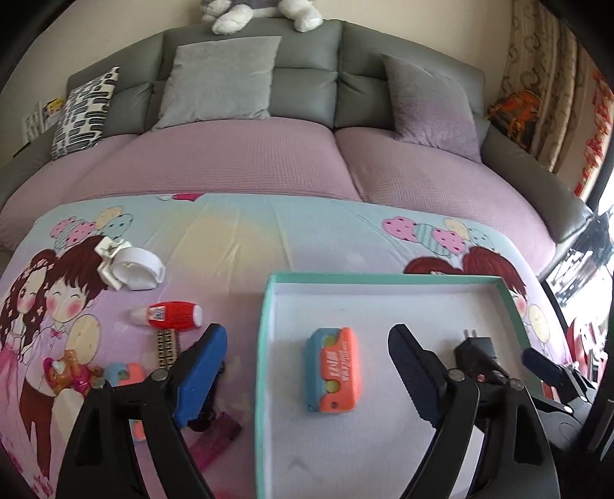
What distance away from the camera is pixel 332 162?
48.5cm

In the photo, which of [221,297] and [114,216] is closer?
[221,297]

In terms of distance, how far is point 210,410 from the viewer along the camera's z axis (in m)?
0.149

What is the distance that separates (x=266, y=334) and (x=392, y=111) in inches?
34.33

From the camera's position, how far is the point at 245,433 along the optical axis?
14.4 centimetres

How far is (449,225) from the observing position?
0.348 meters

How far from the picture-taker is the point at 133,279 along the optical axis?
20.9 centimetres

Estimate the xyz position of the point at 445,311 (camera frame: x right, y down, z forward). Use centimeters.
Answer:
(15.7, 5.3, 22.9)

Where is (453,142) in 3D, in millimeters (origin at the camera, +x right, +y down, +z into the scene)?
(533, -441, 648)

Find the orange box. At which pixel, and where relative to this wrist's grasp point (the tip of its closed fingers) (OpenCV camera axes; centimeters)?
(332, 374), offset (2.0, 4.7, 3.0)

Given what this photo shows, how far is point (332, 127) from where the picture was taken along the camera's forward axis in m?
0.798

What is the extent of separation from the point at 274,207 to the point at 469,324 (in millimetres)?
296

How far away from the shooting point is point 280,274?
0.682 feet

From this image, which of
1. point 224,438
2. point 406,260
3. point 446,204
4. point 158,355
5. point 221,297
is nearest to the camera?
point 224,438

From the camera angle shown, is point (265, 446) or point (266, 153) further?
point (266, 153)

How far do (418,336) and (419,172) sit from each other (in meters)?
0.428

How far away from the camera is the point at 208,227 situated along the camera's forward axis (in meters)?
0.283

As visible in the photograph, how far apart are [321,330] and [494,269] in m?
0.296
